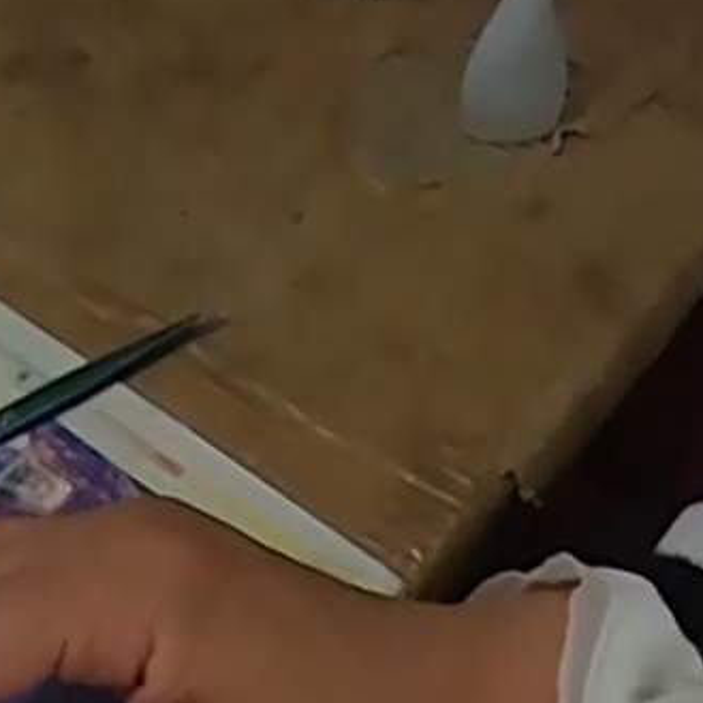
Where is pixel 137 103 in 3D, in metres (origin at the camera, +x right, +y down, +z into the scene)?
(-0.076, -0.088, 0.474)

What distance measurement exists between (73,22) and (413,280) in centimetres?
17.6

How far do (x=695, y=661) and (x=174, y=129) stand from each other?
0.877 feet

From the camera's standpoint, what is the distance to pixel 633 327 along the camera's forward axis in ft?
1.378

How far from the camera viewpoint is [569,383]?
40.4 cm

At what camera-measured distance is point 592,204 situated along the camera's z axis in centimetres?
45.1

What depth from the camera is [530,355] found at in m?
0.410

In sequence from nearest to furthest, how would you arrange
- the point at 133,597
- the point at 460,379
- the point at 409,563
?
1. the point at 133,597
2. the point at 409,563
3. the point at 460,379

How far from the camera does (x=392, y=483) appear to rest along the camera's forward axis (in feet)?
1.246

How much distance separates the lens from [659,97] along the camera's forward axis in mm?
486

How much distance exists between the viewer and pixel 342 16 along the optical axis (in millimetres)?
513

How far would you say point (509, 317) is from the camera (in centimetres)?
42.0

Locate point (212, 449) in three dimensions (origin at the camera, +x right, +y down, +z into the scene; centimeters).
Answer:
(-3.9, 2.8, 38.3)

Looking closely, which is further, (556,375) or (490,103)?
(490,103)

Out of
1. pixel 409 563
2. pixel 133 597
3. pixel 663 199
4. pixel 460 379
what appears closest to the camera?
pixel 133 597

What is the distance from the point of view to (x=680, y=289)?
0.433m

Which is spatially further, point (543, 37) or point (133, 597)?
point (543, 37)

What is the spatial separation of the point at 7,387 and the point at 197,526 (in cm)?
16.0

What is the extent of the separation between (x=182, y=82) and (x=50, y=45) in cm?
5.3

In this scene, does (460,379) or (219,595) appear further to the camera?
(460,379)

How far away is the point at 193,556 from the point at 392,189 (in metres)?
0.229

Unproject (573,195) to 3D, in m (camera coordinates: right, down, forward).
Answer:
(0.075, -0.053, 0.456)
